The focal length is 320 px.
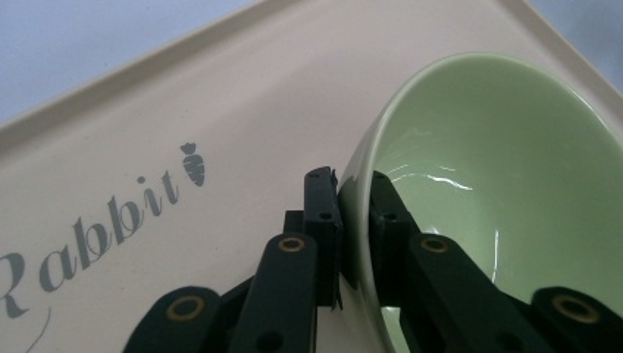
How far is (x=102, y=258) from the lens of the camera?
4.61 inches

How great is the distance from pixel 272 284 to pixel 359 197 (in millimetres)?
32

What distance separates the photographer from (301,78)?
168 mm

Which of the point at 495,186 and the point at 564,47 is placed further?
the point at 564,47

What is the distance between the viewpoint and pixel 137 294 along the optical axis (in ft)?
0.38

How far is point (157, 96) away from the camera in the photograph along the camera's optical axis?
0.467 feet

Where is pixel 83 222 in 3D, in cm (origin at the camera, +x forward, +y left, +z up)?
(11.9, 8.6, -1.7)

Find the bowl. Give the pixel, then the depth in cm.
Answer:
(470, 169), 13.8 cm

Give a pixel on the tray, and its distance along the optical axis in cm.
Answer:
[147,111], 13.9 cm

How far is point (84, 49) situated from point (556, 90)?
185 millimetres

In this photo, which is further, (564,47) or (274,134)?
(564,47)

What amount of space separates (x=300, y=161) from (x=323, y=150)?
14 millimetres

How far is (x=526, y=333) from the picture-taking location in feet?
0.15

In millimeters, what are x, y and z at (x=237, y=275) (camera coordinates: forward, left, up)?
(129, 30, -40)

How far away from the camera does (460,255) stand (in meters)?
0.07

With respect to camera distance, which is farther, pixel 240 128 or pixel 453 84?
pixel 240 128

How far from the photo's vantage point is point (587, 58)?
0.816ft

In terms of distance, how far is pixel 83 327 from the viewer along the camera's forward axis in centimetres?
10.9

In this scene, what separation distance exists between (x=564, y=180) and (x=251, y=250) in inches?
4.69
